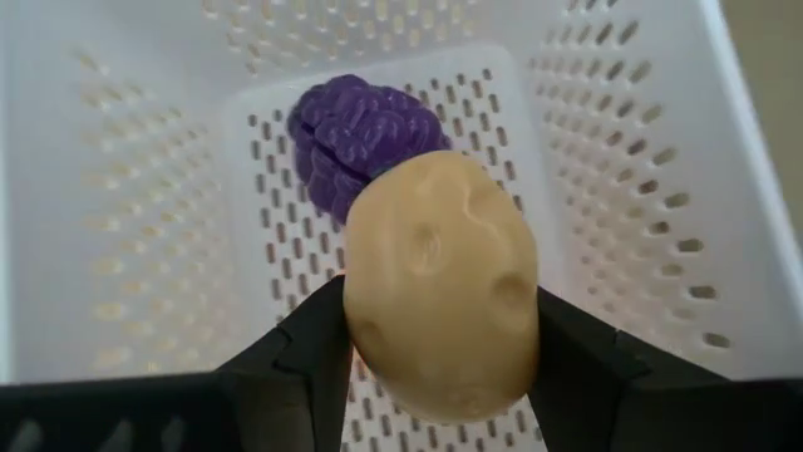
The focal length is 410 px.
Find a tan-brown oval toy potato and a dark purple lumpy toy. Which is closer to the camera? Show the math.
Tan-brown oval toy potato: at (442, 312), depth ≈ 7.8 cm
Dark purple lumpy toy: at (360, 127), depth ≈ 12.1 cm
Comparison: 7.8 < 12.1
Closer: tan-brown oval toy potato
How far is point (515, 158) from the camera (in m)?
0.16
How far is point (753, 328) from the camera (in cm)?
8.3
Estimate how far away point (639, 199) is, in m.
0.11
